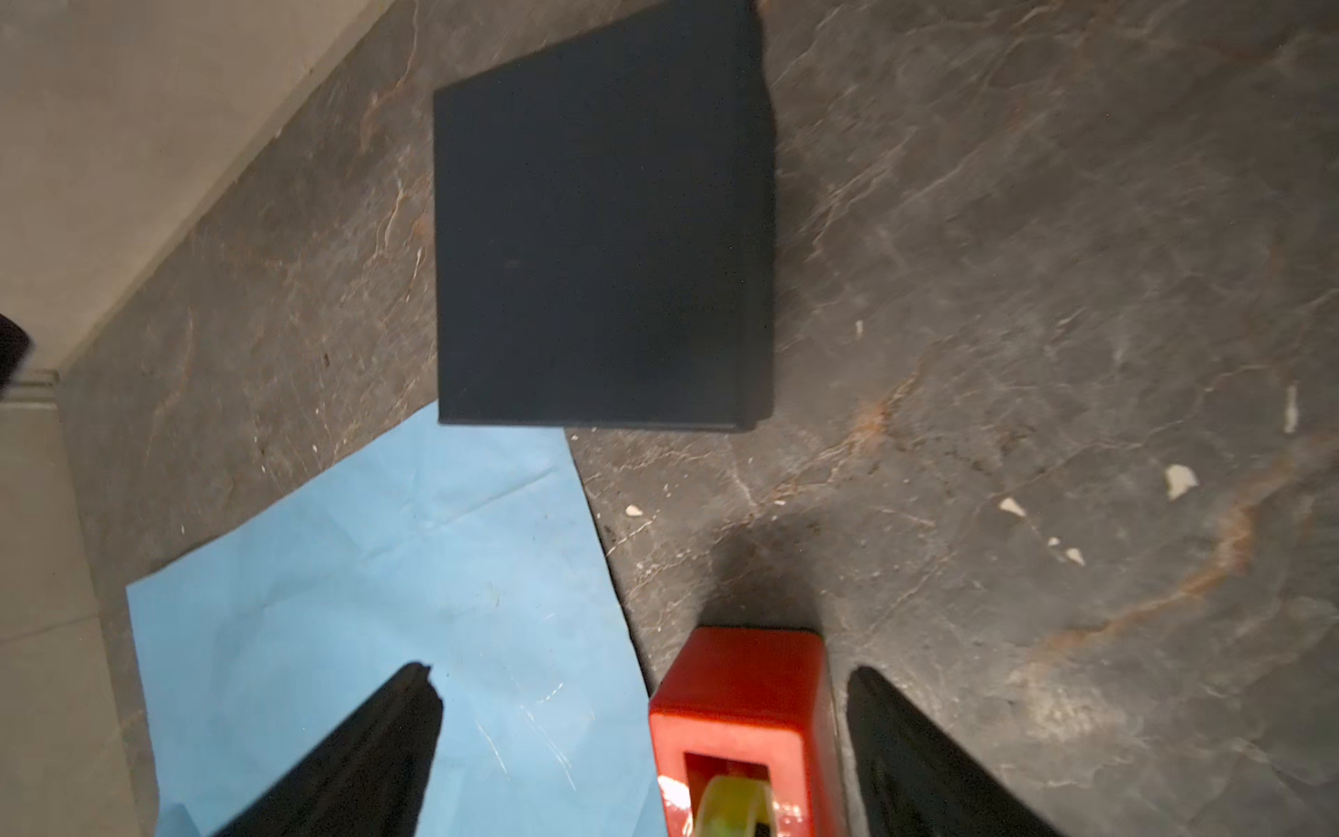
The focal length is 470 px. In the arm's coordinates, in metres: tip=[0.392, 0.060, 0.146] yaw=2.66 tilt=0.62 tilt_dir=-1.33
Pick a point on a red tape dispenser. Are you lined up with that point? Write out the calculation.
Red tape dispenser: at (746, 696)
Spot straight below the gripper: (774, 533)
Gap right in the image ≈ 0.000 m
Gap up in the image ≈ -0.044 m
Image right, in the arm's axes = (cos(yaw), sin(yaw)) = (cos(2.66), sin(2.66)) = (-0.886, 0.463)
Image up, in the arm's axes = (-sin(yaw), cos(yaw)) = (-0.463, -0.886)
Move = gap right × image right + gap up × image up = 0.000 × (-0.886, 0.463) + (-0.044) × (-0.463, -0.886) = (0.020, 0.039) m
Target = tip + move = (0.392, 0.060) + (0.020, 0.039) = (0.412, 0.099) m
Length of the move = √(0.020² + 0.039²) = 0.044 m
Lined up (within 0.02 m)? 0.044 ≥ 0.02, so no
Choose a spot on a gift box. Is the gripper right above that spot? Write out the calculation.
Gift box: at (602, 217)
Spot straight below the gripper: (774, 533)
Gap right in the image ≈ -0.045 m
Gap up in the image ≈ 0.115 m
Image right, in the arm's axes = (cos(yaw), sin(yaw)) = (cos(2.66), sin(2.66)) = (-0.886, 0.463)
Image up, in the arm's axes = (-sin(yaw), cos(yaw)) = (-0.463, -0.886)
Move = gap right × image right + gap up × image up = -0.045 × (-0.886, 0.463) + 0.115 × (-0.463, -0.886) = (-0.013, -0.123) m
Target = tip + move = (0.392, 0.060) + (-0.013, -0.123) = (0.379, -0.063) m
Length of the move = √((-0.013)² + (-0.123)²) = 0.124 m
Lined up (within 0.02 m)? 0.124 ≥ 0.02, so no
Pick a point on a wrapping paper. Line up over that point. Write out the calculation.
Wrapping paper: at (376, 602)
Spot straight below the gripper: (774, 533)
Gap right in the image ≈ -0.276 m
Gap up in the image ≈ -0.075 m
Image right, in the arm's axes = (cos(yaw), sin(yaw)) = (cos(2.66), sin(2.66)) = (-0.886, 0.463)
Image up, in the arm's axes = (-sin(yaw), cos(yaw)) = (-0.463, -0.886)
Move = gap right × image right + gap up × image up = -0.276 × (-0.886, 0.463) + (-0.075) × (-0.463, -0.886) = (0.279, -0.061) m
Target = tip + move = (0.392, 0.060) + (0.279, -0.061) = (0.671, -0.001) m
Length of the move = √(0.279² + (-0.061)²) = 0.286 m
Lined up before moving (within 0.02 m)? 0.286 ≥ 0.02, so no
